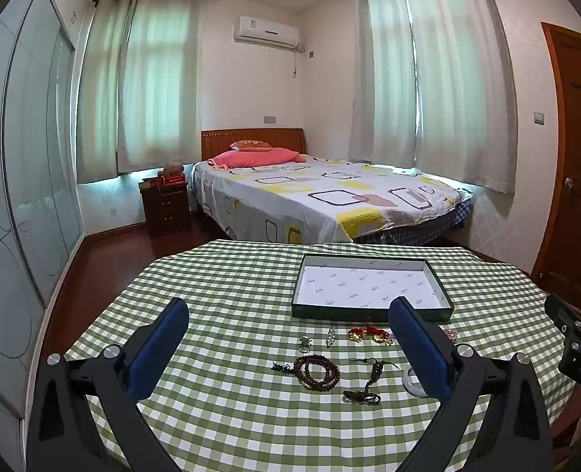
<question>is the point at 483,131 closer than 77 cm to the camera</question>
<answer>No</answer>
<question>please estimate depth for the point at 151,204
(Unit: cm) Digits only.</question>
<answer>195</answer>
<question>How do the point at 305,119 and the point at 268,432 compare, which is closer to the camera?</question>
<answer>point at 268,432</answer>
